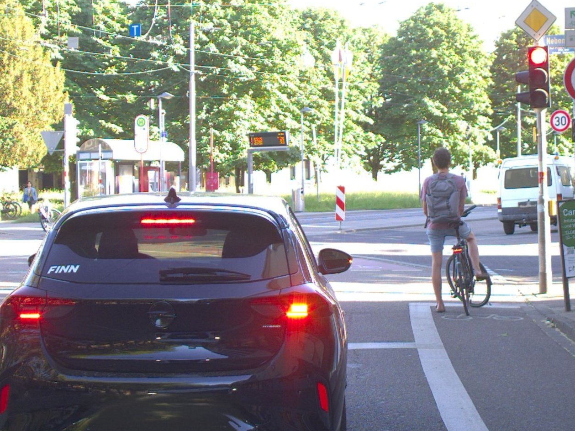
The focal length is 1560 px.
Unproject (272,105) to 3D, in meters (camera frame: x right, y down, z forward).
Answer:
(-0.76, -5.55, 79.64)

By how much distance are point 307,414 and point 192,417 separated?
0.50 meters

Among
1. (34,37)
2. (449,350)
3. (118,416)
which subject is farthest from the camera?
(34,37)

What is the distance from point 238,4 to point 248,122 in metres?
5.77

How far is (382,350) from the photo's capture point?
1402 cm

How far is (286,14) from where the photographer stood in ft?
251

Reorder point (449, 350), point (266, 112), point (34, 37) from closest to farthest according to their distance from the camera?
point (449, 350), point (34, 37), point (266, 112)

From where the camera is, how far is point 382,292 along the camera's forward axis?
2107 centimetres

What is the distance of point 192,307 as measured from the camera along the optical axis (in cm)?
691

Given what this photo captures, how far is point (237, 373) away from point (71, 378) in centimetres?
73

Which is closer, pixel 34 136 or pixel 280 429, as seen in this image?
pixel 280 429

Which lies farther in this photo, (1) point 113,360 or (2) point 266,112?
(2) point 266,112

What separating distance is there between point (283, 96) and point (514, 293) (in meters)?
56.5

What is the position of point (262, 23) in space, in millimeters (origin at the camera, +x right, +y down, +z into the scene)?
(-1231, -9334, 76278)

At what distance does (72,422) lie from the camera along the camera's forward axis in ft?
22.7

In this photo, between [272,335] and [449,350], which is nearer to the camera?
[272,335]

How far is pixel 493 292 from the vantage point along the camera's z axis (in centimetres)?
2118

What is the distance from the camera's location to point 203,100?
254 feet

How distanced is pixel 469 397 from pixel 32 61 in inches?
2103

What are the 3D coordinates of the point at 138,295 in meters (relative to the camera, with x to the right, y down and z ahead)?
(-0.67, 0.35, 7.00)

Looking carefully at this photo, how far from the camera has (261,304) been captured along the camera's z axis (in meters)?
7.01

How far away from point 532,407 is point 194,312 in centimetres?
424

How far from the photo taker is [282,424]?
6.90 m
